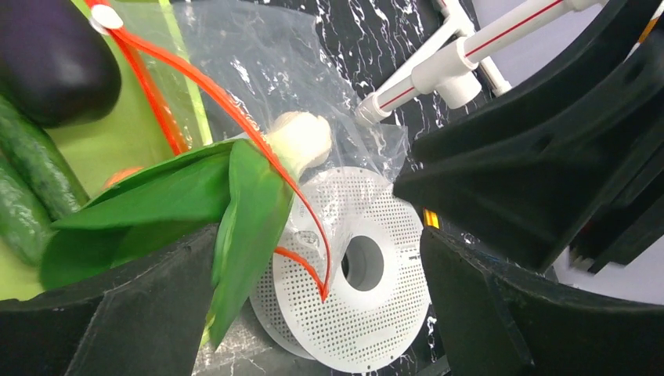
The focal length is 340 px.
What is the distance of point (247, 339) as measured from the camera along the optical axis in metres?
0.324

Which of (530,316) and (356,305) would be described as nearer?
(530,316)

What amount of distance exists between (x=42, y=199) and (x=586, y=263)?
0.331 m

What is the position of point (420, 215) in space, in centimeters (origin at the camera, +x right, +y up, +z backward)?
(13.4, -3.5, -47.8)

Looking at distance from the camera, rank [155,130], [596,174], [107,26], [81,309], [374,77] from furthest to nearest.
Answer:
[374,77] → [155,130] → [107,26] → [596,174] → [81,309]

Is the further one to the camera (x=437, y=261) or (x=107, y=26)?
(x=107, y=26)

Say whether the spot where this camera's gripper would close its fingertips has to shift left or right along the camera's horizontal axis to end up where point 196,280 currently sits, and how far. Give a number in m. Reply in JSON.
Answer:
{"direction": "left", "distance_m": 0.043}

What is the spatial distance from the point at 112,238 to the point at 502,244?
0.654 feet

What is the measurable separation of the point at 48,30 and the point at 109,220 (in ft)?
0.559

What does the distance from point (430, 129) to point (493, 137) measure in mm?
396

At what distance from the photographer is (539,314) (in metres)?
0.067

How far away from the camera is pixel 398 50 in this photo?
0.558 m

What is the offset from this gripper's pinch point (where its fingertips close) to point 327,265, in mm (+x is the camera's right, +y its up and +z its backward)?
(4, -48, -149)

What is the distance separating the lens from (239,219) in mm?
160

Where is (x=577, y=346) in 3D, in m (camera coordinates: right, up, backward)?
(0.043, -0.027, -0.057)

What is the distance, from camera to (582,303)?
6.3 centimetres

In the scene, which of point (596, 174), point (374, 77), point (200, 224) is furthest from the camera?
point (374, 77)

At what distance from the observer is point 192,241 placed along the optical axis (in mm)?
118

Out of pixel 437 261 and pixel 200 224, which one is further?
pixel 200 224

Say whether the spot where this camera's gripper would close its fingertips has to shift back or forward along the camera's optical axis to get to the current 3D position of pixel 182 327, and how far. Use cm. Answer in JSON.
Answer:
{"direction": "back", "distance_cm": 4.1}

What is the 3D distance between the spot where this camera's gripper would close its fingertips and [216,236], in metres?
0.044

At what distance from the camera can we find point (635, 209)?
125mm

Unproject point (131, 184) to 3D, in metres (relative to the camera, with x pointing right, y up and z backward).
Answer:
(-0.102, 0.004, -0.177)

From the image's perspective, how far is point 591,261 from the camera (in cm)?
14.1

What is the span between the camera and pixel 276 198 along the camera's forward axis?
8.01 inches

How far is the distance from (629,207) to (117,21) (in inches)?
11.03
